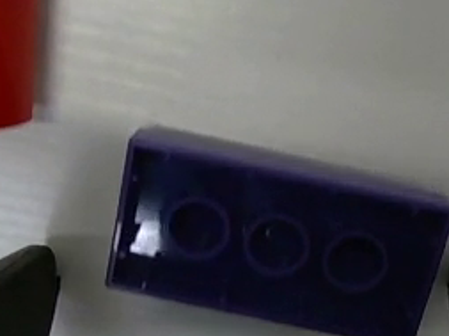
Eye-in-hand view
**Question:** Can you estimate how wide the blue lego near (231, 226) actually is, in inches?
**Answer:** 1.3 inches.

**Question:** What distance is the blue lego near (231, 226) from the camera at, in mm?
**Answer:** 136 millimeters.

